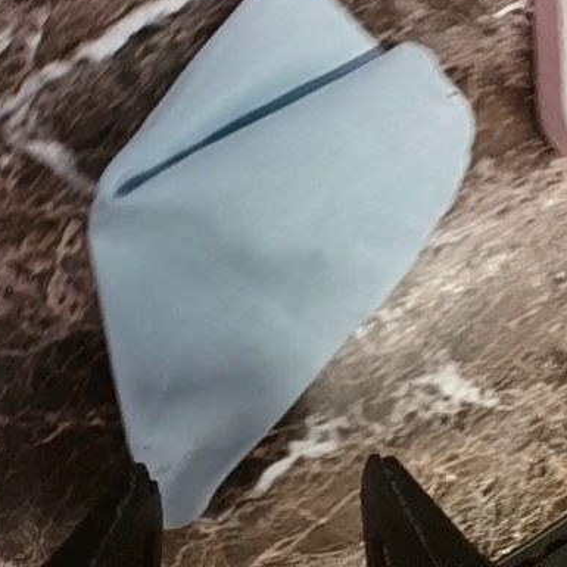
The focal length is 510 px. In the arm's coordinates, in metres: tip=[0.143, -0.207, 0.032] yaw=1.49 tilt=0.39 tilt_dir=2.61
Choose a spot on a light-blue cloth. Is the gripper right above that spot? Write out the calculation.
Light-blue cloth: pixel (284, 184)
Spot straight below the gripper: (244, 428)
Gap right in the image ~ 0.011 m
Gap up in the image ~ 0.060 m
Image right, in the arm's axes = (cos(yaw), sin(yaw)) = (cos(1.49), sin(1.49)) = (0.081, 0.997)
Image up, in the arm's axes = (-sin(yaw), cos(yaw)) = (-0.997, 0.081)
Move = gap right * image right + gap up * image up = 0.011 * (0.081, 0.997) + 0.060 * (-0.997, 0.081) = (-0.059, 0.016) m
Goal = tip + move = (0.143, -0.207) + (-0.059, 0.016) = (0.084, -0.191) m
Length of the move = sqrt((-0.059)**2 + 0.016**2) = 0.061 m
Lined up (within 0.02 m)? 0.061 >= 0.02, so no
